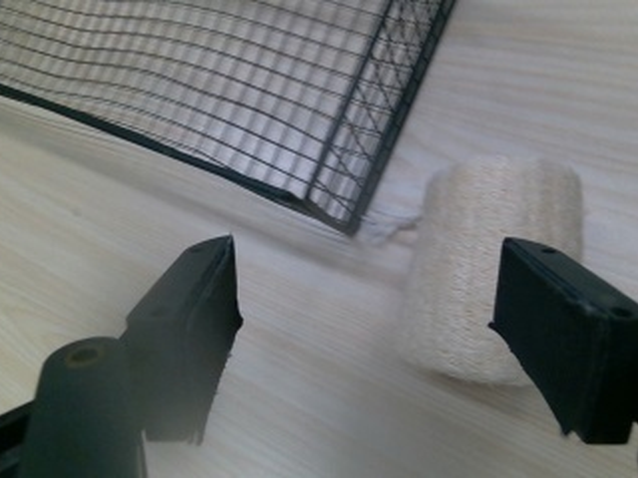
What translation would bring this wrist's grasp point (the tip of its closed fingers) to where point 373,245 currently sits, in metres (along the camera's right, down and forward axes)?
(0.016, -0.003, 0.106)

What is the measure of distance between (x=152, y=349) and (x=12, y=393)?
0.283 m

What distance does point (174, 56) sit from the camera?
281 millimetres

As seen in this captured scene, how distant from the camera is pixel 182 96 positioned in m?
0.273

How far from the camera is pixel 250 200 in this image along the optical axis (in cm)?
24.6

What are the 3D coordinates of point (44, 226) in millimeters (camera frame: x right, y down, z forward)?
(-185, -9, 295)

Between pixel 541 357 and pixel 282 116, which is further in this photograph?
pixel 282 116

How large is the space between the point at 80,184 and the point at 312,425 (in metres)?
0.215

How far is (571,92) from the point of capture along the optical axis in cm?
19.8

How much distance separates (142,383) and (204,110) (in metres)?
0.224

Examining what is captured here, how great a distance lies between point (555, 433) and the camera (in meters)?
0.179

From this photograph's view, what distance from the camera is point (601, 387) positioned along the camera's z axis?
2.61 inches

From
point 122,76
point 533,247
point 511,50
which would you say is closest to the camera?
point 533,247

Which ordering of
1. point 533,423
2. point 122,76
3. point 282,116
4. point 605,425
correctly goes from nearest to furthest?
point 605,425 → point 533,423 → point 282,116 → point 122,76

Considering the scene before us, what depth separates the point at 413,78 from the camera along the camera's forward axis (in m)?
0.223

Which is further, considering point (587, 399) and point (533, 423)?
point (533, 423)

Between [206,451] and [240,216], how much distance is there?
0.418 ft

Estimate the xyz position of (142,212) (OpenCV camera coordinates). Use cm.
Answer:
(-10.9, -1.7, 26.9)

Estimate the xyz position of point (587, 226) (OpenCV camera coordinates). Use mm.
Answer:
(119, -6, 188)

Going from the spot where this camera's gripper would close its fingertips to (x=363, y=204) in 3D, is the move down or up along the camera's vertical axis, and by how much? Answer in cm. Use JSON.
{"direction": "up", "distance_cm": 2.4}

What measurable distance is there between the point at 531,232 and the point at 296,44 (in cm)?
17.7

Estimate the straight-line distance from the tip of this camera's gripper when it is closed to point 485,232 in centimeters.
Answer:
5.7

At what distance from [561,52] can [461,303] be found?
143 mm

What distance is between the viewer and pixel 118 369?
0.207ft

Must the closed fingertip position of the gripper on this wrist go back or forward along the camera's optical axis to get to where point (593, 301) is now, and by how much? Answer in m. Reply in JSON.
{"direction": "back", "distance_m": 0.044}

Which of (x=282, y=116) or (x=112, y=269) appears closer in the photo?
(x=282, y=116)

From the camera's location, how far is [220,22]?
27.2 centimetres
